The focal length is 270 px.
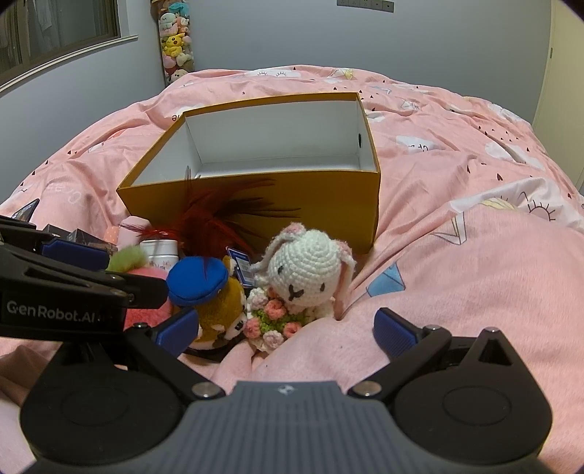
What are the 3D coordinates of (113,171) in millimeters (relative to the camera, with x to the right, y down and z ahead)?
(-266, -114, 348)

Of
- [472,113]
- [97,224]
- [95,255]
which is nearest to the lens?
[95,255]

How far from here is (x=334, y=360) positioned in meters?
0.136

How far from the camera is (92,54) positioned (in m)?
1.058

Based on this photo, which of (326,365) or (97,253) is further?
(97,253)

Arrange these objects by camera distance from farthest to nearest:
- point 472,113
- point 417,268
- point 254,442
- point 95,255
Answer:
1. point 472,113
2. point 417,268
3. point 95,255
4. point 254,442

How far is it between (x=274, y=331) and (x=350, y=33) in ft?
7.186

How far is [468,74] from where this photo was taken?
150.5 centimetres

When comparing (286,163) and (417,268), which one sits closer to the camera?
(417,268)

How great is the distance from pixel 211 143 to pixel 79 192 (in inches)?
9.69

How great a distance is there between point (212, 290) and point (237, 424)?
0.147 m

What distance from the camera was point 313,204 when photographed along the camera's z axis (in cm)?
25.8

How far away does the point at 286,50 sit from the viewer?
172.9 centimetres

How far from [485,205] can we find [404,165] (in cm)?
22.6

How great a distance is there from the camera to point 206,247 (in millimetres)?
258

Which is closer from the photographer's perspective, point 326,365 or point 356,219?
point 326,365

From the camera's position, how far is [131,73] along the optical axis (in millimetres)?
1461

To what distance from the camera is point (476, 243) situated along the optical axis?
16.9 cm

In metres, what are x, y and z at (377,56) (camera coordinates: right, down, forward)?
(0.694, -1.445, 1.635)

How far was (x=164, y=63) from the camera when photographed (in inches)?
68.11

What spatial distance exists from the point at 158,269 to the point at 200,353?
8.1 centimetres

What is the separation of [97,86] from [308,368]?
1.953 meters

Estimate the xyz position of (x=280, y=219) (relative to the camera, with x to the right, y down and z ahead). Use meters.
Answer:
(-0.007, -0.027, 0.278)
